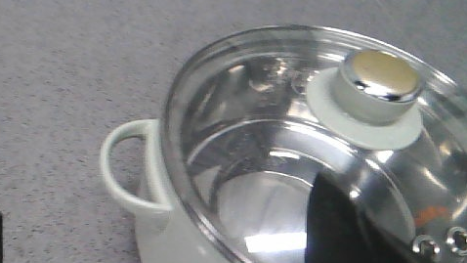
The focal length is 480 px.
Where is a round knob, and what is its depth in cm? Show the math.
Location: (376, 86)
Opposite edges: (339, 68), (411, 104)
Size in pixels = sqrt((411 - 339)^2 + (104 - 68)^2) = 80 px
Actual size ≈ 4.2 cm
Depth = focal length * actual size / size in pixels = 480 * 4.2 / 80 = 25.2 cm
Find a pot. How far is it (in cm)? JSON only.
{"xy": [239, 218], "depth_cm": 37.3}
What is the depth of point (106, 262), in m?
0.38
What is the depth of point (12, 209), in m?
0.40
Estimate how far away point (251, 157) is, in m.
0.42
